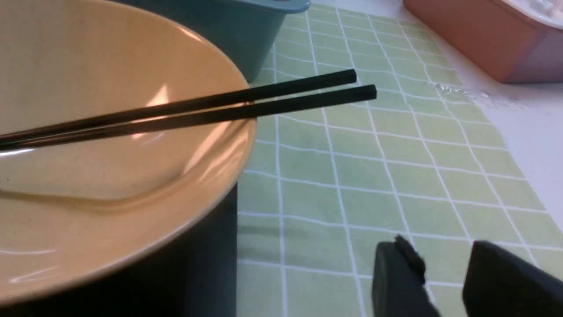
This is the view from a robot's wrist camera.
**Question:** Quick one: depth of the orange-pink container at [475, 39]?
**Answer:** about 51 centimetres

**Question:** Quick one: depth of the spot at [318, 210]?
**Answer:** about 30 centimetres

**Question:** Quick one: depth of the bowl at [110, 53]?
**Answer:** about 27 centimetres

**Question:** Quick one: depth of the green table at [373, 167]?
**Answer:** about 35 centimetres

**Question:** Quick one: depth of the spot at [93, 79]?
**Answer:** about 27 centimetres

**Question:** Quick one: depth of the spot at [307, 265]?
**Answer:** about 27 centimetres

